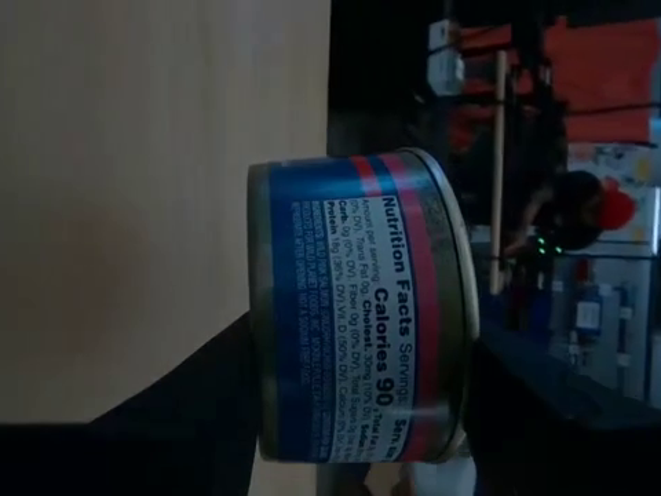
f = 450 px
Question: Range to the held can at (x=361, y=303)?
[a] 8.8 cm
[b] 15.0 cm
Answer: a

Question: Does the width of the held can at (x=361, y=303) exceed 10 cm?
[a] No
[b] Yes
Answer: a

